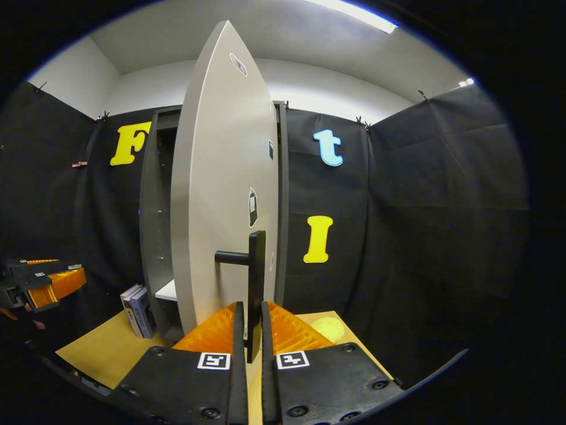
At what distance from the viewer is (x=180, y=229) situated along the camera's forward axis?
0.101 metres

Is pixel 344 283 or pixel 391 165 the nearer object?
pixel 391 165

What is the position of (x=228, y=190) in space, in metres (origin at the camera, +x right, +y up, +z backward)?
(-0.047, 0.021, -0.157)

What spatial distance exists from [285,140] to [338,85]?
1.304 meters

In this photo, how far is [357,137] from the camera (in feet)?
3.367

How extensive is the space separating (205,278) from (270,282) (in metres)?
0.264

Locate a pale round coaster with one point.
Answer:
[328,328]

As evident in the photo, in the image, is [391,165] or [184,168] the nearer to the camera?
[184,168]

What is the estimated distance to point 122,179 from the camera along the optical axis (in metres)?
0.677

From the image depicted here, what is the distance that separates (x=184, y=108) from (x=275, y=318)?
172mm

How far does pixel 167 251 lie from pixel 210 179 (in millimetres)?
425

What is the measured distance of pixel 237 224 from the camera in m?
0.177

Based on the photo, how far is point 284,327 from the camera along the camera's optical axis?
0.091 meters

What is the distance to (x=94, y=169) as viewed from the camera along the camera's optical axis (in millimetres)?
597

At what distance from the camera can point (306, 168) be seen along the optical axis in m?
0.934

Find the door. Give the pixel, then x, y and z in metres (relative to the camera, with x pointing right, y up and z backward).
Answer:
(224, 195), at (-0.048, 0.017, -0.151)

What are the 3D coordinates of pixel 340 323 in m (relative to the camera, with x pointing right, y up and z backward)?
(0.235, -0.457, -0.569)

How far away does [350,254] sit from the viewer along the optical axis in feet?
3.312

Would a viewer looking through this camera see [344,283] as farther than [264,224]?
Yes

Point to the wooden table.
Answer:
[106, 351]
